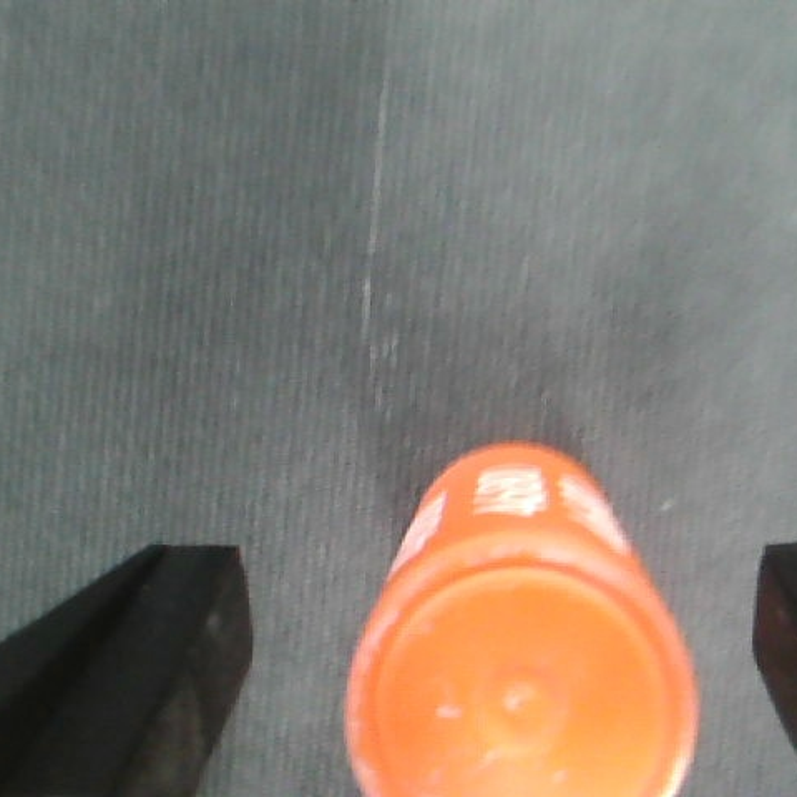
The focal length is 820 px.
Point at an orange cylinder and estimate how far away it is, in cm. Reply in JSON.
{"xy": [523, 663], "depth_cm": 10.8}
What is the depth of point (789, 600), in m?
0.094
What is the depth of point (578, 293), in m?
0.181
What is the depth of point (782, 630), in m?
0.096
